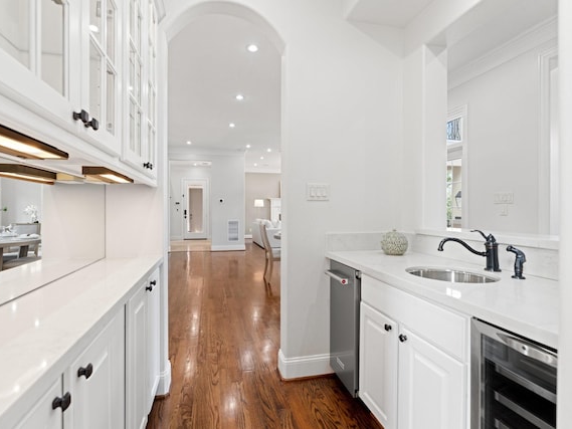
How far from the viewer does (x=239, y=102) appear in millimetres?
4975

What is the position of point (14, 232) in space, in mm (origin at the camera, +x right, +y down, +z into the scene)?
(-970, 64, 1089)

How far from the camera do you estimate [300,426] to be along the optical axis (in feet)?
5.52

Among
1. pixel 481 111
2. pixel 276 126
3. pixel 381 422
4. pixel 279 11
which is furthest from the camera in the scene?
pixel 276 126

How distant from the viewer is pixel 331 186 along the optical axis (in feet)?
7.35

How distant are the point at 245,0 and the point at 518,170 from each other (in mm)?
2825

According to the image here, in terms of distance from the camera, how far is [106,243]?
190cm

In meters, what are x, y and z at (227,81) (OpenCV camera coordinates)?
(-0.78, -1.77, 4.15)

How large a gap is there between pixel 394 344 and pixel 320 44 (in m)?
1.97

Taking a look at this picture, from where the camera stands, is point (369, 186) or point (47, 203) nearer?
point (47, 203)

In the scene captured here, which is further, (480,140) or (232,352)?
(480,140)

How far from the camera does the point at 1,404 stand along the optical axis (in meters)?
0.47

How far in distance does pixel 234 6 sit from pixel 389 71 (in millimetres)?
1189

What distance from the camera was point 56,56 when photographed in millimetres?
720

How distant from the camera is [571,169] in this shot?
648 millimetres

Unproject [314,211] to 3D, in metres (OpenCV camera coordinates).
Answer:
(0.19, -0.02, 2.21)

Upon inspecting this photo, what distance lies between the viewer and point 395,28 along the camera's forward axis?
2.36 m

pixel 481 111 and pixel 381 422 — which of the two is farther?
pixel 481 111

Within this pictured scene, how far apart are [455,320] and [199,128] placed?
20.3ft

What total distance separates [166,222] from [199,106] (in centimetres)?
363

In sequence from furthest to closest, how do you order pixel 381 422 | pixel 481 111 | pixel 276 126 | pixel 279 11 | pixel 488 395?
1. pixel 276 126
2. pixel 481 111
3. pixel 279 11
4. pixel 381 422
5. pixel 488 395

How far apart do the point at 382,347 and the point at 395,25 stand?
7.26 feet

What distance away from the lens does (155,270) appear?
1806 mm
